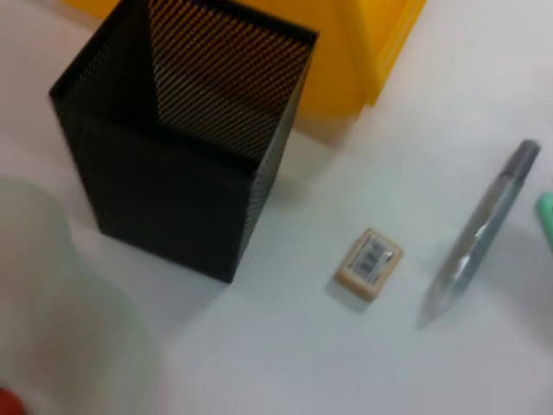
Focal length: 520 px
What is the true 3D distance from the point at (340, 31) to the point at (63, 345)? roughly 182 mm
Find the real distance, not the image one, between the point at (99, 130) and the beige eraser at (369, 264). roughly 150 mm
Is the point at (498, 114) nearer the camera than the beige eraser at (369, 264), or is it the reverse? the beige eraser at (369, 264)
